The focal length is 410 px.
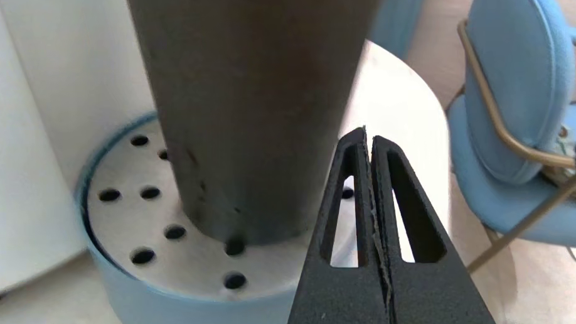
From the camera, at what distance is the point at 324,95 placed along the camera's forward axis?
0.425 ft

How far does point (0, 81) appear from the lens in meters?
0.136

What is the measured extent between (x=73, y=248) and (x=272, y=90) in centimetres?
13.6

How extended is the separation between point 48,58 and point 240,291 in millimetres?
108

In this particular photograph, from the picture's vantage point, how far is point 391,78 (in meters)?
0.383

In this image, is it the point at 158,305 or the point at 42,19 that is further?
the point at 158,305

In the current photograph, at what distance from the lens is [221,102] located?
0.410 feet

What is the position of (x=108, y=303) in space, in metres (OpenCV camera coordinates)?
(-0.087, 0.069, 0.207)

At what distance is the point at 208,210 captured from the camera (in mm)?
166

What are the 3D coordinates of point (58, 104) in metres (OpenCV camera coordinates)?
(-0.086, -0.022, 0.161)

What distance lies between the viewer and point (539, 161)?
0.604 metres

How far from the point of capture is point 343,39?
115 millimetres

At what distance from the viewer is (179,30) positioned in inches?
4.35

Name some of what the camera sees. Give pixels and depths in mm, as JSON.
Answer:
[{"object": "blue-grey perforated drip tray", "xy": [133, 299], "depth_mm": 174}, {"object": "dark tapered cup", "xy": [252, 80], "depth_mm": 117}, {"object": "blue chair", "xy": [522, 73], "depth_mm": 610}]

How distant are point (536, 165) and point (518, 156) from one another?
32mm

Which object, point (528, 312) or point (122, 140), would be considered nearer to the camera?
point (122, 140)

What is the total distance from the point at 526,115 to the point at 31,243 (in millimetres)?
656
